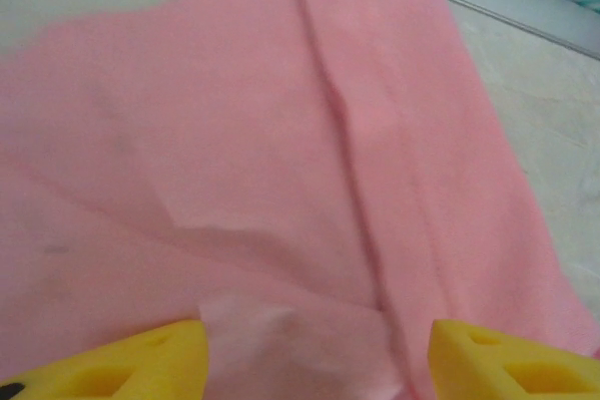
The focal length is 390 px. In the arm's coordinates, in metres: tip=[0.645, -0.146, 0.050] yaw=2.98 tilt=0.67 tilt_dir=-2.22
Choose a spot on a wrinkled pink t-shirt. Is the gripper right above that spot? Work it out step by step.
Wrinkled pink t-shirt: pixel (267, 155)
Where the gripper would land: (297, 327)
Offset right in the image ≈ -0.009 m
Offset up in the image ≈ 0.047 m
Image right, in the arm's axes = (cos(yaw), sin(yaw)) = (cos(2.98), sin(2.98)) = (-0.987, 0.161)
Image up, in the arm's axes = (-sin(yaw), cos(yaw)) = (-0.161, -0.987)
Move = offset right · image right + offset up · image up = -0.009 · (-0.987, 0.161) + 0.047 · (-0.161, -0.987) = (0.001, -0.048) m
New position = tip + move = (0.645, -0.146) + (0.001, -0.048) = (0.646, -0.194) m
Length of the move = √(0.001² + (-0.048)²) = 0.048 m
Lined up (within 0.02 m)? 0.048 ≥ 0.02, so no
